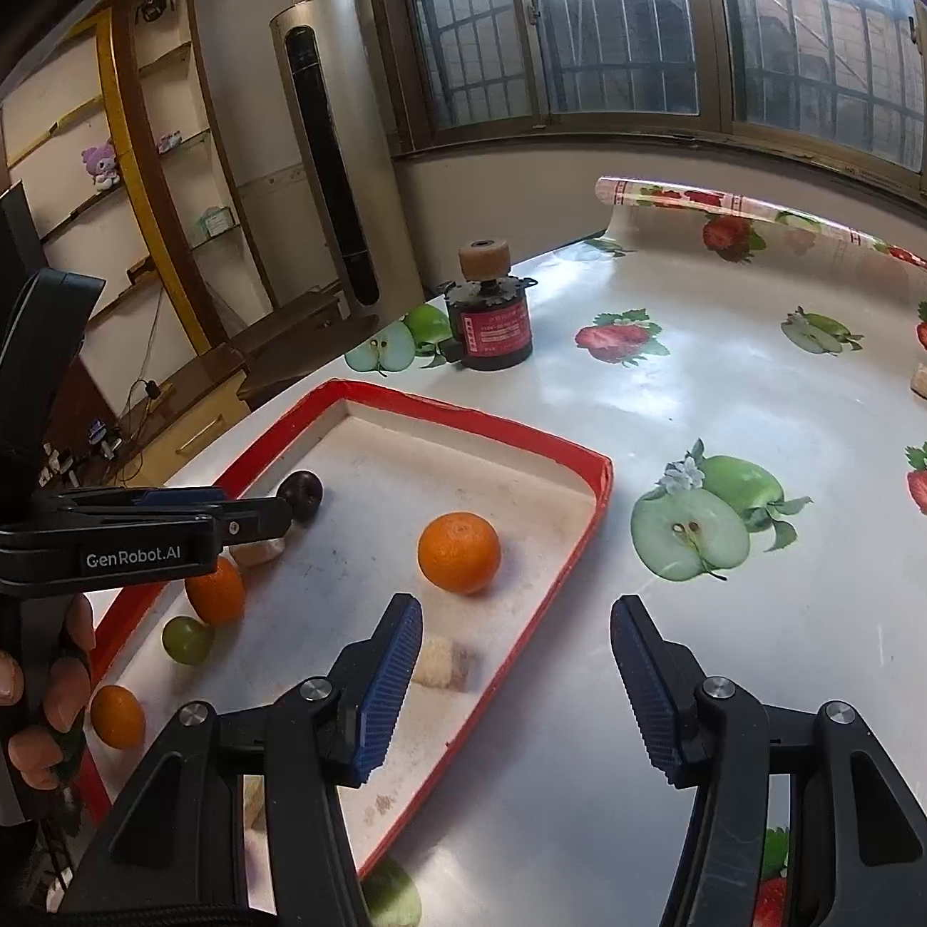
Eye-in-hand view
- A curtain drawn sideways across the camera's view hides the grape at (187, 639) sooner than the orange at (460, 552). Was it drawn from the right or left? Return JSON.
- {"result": "left"}
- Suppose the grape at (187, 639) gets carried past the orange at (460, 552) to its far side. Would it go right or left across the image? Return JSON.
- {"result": "right"}
